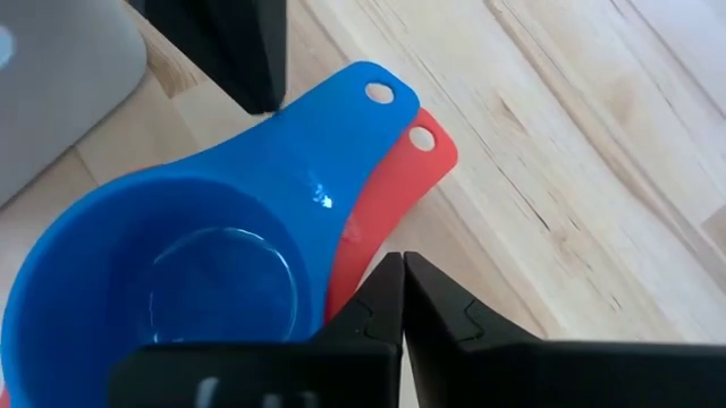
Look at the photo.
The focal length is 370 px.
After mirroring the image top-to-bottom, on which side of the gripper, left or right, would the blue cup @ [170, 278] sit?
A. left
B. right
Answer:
A
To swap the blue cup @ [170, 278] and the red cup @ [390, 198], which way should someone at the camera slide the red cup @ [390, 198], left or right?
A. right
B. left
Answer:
B
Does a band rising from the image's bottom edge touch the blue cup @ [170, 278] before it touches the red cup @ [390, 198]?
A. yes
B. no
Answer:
A
